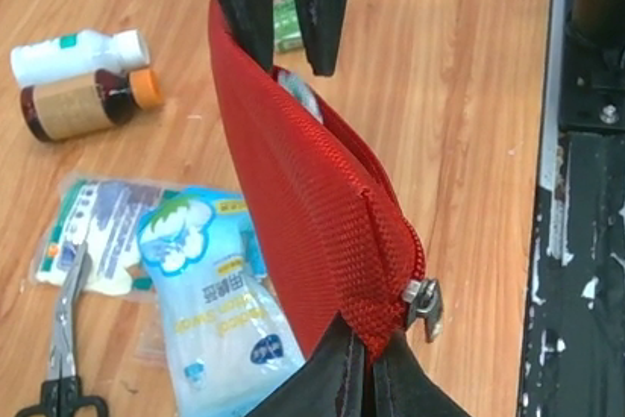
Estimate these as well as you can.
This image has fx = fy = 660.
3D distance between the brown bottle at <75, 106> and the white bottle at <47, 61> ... 5.0 centimetres
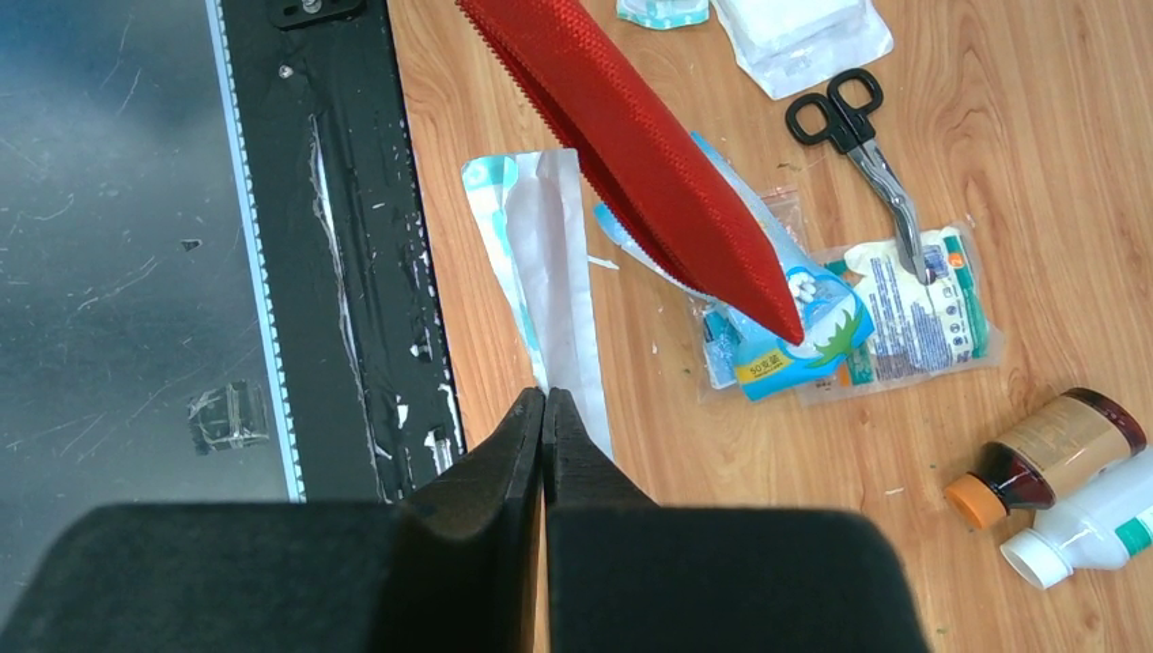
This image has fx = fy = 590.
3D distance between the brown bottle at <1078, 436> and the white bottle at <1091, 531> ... 5.3 centimetres
